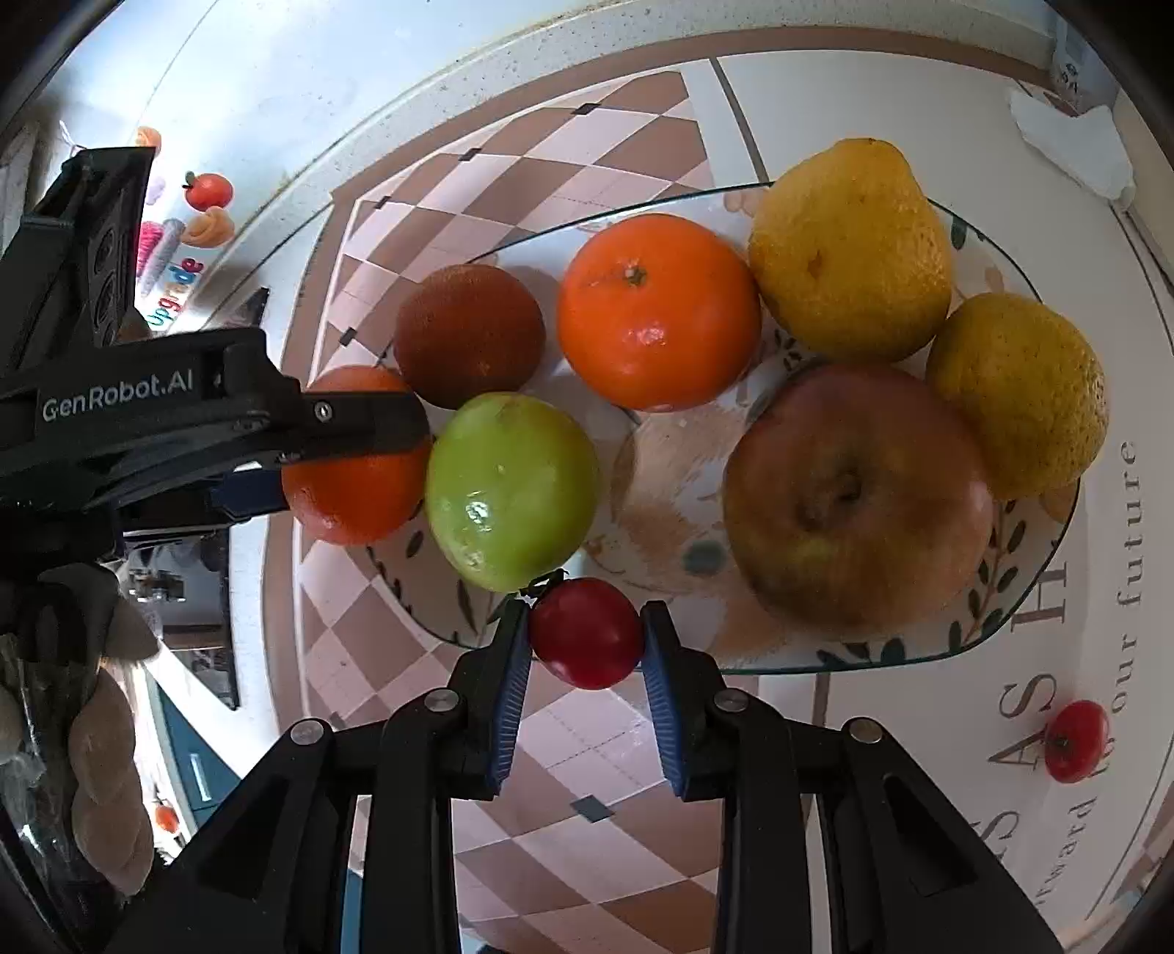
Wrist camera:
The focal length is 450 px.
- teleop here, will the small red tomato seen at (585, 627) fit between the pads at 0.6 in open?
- No
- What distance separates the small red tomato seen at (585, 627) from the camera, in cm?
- About 10.6 cm from the camera.
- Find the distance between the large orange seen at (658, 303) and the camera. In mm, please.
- Close to 106 mm.
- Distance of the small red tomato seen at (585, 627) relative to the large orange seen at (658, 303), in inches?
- Approximately 3.2 in.
